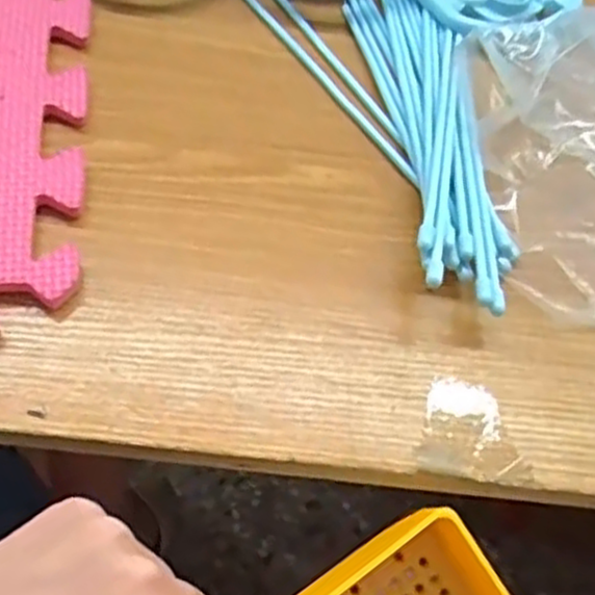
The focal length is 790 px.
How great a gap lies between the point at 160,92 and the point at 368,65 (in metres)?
0.11

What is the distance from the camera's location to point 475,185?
356 millimetres

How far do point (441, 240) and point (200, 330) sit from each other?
106 mm

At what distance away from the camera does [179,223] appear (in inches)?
13.67

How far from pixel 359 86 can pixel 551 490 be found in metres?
0.22

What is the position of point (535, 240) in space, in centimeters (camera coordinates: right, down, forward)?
(10.7, -2.5, 35.3)

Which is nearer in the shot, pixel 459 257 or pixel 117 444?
pixel 117 444

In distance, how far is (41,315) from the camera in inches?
12.30

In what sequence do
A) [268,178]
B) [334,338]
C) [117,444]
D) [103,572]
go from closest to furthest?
1. [103,572]
2. [117,444]
3. [334,338]
4. [268,178]

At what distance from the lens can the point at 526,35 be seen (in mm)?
404

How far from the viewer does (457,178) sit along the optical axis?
13.95 inches

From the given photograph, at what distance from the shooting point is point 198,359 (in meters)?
0.31

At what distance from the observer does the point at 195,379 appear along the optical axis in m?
0.31

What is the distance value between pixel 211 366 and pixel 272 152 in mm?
119

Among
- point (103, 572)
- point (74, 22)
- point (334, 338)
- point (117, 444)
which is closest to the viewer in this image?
point (103, 572)

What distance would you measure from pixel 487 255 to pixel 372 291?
5.1 cm

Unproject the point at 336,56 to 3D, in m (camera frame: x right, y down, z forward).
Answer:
(0.021, -0.129, 0.417)

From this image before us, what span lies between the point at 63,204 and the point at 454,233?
16.7 cm

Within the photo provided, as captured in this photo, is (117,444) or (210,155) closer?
(117,444)

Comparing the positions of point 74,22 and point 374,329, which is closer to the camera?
point 374,329

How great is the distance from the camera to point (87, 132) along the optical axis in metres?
0.37

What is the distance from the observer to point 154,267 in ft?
1.09

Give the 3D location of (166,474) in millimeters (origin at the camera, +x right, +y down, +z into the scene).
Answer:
(-168, 228, 1011)
